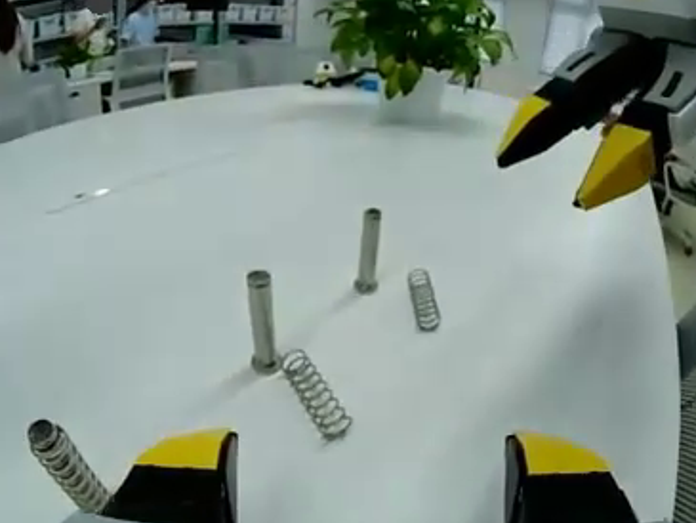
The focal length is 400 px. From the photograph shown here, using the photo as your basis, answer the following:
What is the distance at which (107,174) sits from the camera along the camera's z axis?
18.60 inches

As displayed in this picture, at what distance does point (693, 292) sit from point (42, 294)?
8.862ft

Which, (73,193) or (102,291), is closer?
(102,291)

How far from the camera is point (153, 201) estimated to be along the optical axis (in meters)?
0.401

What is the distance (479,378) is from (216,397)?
143 millimetres

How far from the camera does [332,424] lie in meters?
0.182

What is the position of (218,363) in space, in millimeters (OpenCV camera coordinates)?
(-73, 57, 212)

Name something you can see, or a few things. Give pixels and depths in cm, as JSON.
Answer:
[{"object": "sprung pin", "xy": [67, 464], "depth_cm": 10.0}]

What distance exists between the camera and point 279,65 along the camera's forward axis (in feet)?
6.398

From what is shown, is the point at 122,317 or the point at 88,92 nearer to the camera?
the point at 122,317

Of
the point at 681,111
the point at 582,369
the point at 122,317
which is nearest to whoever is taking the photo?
the point at 681,111

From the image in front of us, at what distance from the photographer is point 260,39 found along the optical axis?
5.438 m

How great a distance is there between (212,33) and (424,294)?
4503 millimetres

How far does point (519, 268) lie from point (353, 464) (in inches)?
9.02

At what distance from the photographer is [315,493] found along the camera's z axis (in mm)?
150

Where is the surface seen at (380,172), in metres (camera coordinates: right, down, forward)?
(0.041, -0.115, 0.514)

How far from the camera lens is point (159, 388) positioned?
0.626ft

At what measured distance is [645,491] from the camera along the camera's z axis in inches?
5.33
